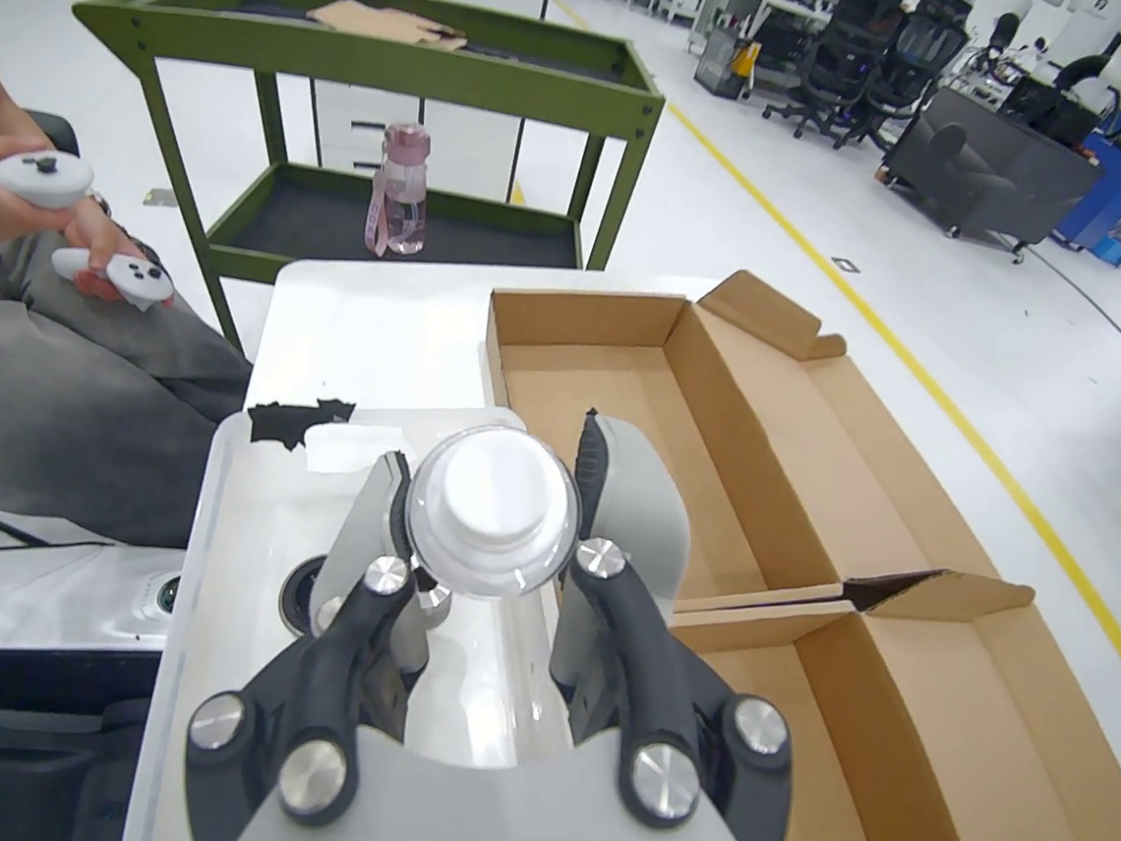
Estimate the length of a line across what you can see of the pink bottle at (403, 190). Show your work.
Actual size ≈ 9.6 cm
Opposite edges: (372, 189), (425, 192)
Size in the image = √((425 - 372)² + (192 - 189)²) = 53 px
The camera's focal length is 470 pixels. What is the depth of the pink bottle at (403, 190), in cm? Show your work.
Distance from the camera = focal length × actual size / size in the image = 470 × 9.6 / 53 = 85.1 cm
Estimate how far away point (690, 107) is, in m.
3.136
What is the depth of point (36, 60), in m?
2.248
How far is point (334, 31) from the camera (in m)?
0.515
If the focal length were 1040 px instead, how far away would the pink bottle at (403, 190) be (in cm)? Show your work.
Distance from the camera = focal length × actual size / size in the image = 1040 × 9.6 / 53 = 188.4 cm
